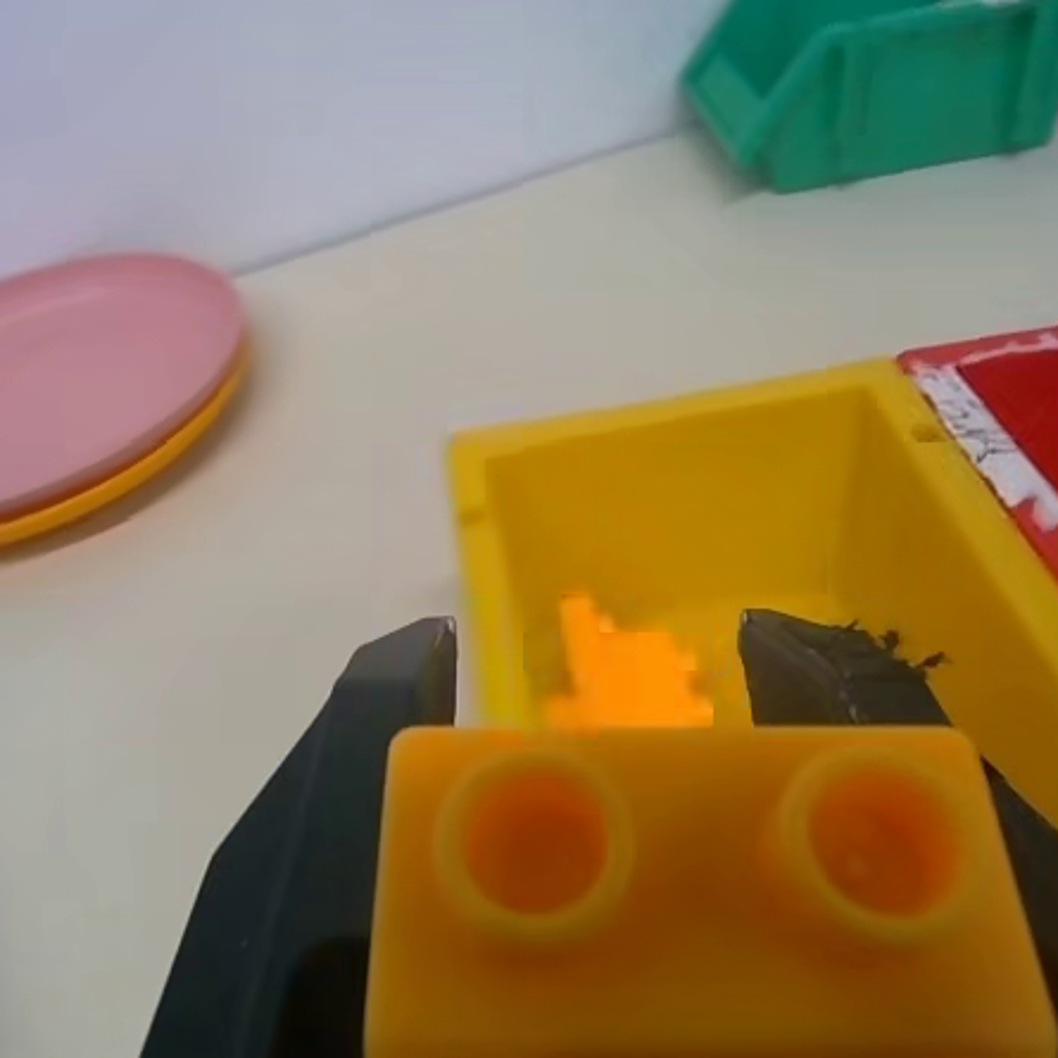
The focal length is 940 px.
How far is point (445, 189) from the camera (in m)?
0.548
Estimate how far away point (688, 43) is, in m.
0.547
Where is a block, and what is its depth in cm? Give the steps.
Location: (643, 926)
Endpoints: (374, 927), (1025, 927)
Size in pixels = 1025 - 374 = 651 px
Real size ≈ 4.0 cm
Distance = focal length * real size / size in pixels = 940 * 4.0 / 651 = 5.8 cm
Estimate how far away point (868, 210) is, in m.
0.478
